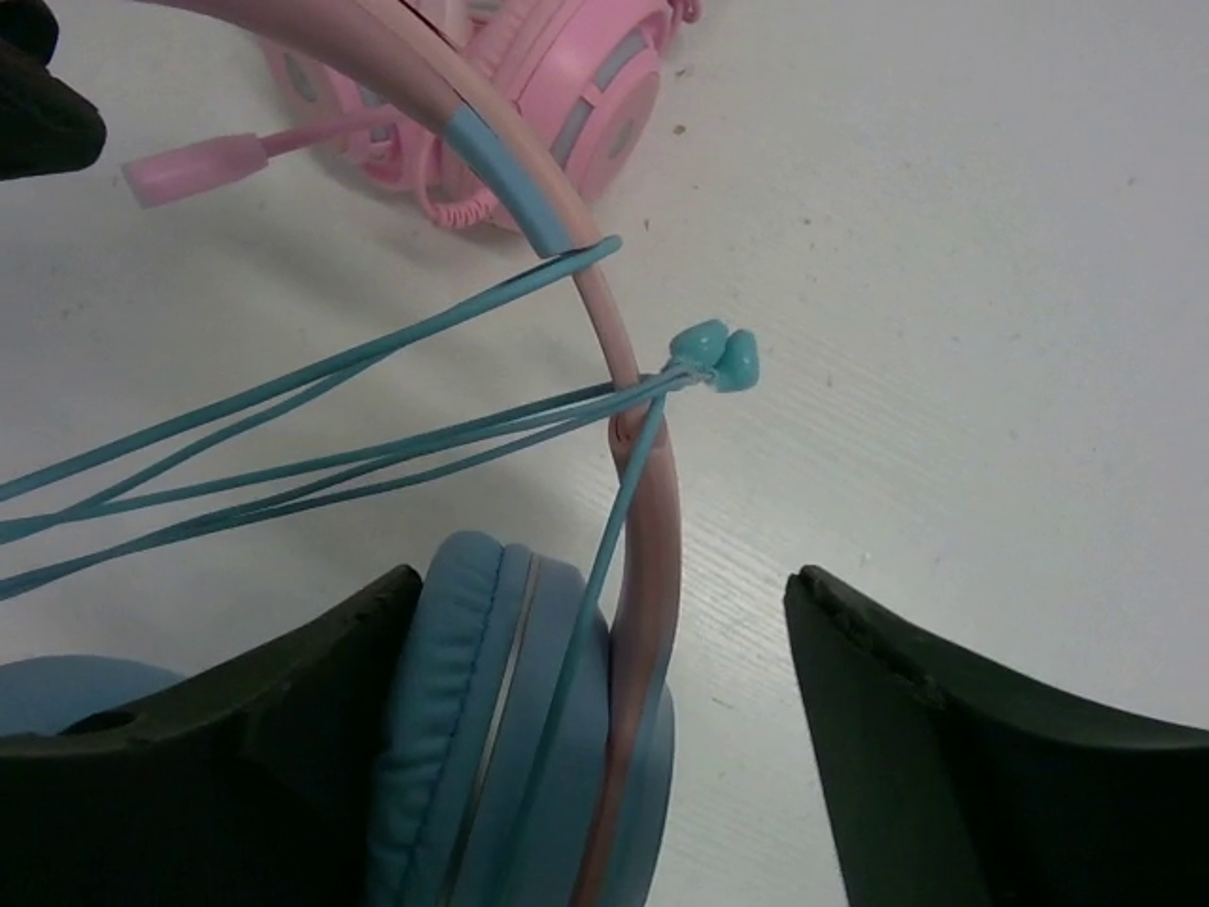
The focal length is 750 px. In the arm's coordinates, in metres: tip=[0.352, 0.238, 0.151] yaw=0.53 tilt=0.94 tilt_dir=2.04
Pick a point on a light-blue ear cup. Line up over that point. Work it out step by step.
Light-blue ear cup: pixel (488, 637)
Spot straight below the gripper: (603, 575)
Offset right in the picture ≈ -0.021 m
Offset up in the picture ≈ -0.008 m
Picture right, in the arm's axes = (cos(yaw), sin(yaw)) = (cos(0.53), sin(0.53)) = (0.863, 0.506)
Picture up, in the arm's axes = (-sin(yaw), cos(yaw)) = (-0.506, 0.863)
Move = offset right × picture right + offset up × picture up = -0.021 × (0.863, 0.506) + (-0.008) × (-0.506, 0.863) = (-0.014, -0.018) m
Goal = tip + move = (0.352, 0.238) + (-0.014, -0.018) = (0.338, 0.220) m
Length of the move = √((-0.014)² + (-0.018)²) = 0.023 m
Lined up already (within 0.02 m)? 0.023 ≥ 0.02, so no
